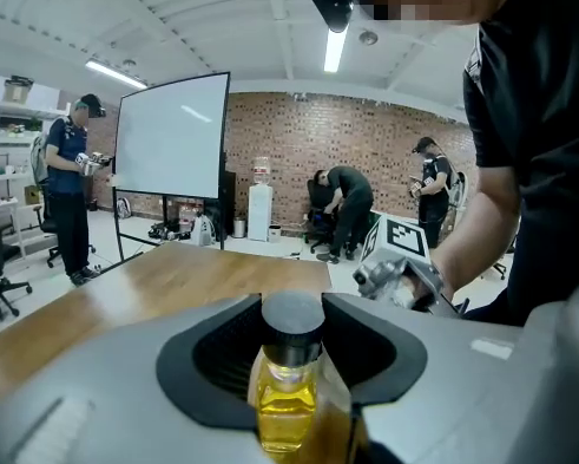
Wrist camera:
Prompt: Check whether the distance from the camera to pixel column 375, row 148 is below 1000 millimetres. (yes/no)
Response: no

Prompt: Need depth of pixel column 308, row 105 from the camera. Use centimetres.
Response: 259.3 centimetres

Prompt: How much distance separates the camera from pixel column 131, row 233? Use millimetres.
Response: 2498 millimetres

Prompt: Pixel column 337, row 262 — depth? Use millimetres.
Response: 2393 millimetres

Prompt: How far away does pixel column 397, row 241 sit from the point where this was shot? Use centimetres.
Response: 19.5 centimetres

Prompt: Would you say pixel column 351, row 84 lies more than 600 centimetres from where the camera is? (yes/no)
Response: no

